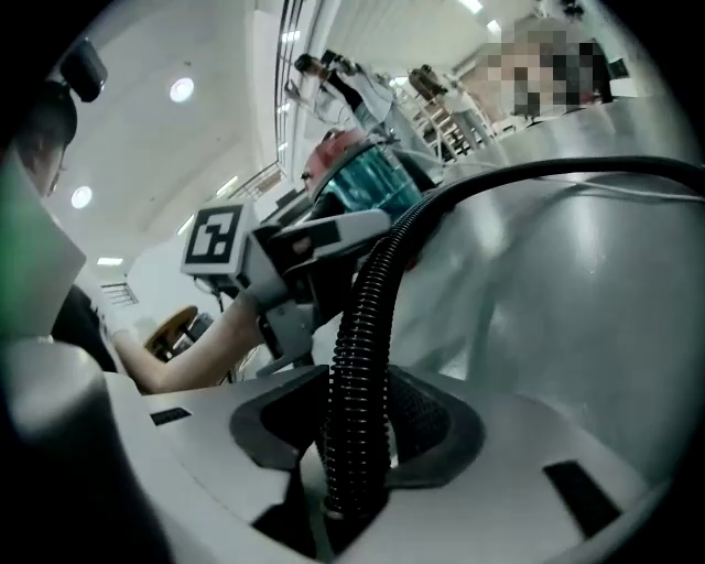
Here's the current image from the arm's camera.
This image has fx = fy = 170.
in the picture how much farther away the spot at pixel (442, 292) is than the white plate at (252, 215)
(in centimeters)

Can't see any white plate.

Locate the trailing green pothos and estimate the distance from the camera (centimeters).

Not in view.

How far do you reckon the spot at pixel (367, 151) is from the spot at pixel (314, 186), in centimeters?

18.3 cm.

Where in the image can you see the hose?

(370, 320)

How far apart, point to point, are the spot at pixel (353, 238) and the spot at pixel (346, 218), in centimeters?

1.9 cm.

